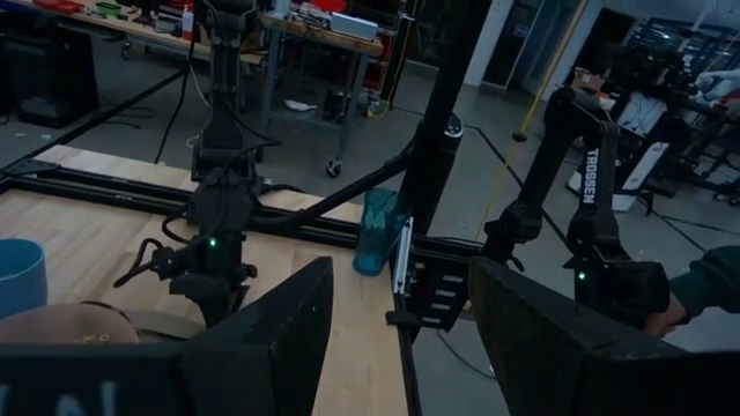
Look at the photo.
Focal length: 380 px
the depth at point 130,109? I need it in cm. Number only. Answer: 309.0
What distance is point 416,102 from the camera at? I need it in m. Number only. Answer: 5.162
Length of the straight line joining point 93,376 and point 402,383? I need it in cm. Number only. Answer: 58.9
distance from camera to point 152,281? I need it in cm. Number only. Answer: 60.0
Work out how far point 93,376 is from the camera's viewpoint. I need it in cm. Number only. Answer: 3.4
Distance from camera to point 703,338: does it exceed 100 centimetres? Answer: Yes
